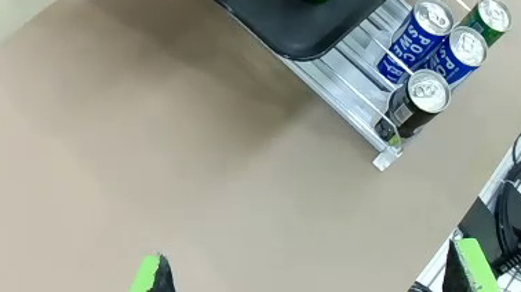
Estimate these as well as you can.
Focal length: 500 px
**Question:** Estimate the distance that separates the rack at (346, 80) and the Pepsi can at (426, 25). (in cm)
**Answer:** 14.5cm

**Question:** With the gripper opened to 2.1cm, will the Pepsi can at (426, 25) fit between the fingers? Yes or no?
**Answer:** No

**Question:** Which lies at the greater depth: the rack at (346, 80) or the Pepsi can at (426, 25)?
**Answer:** The rack

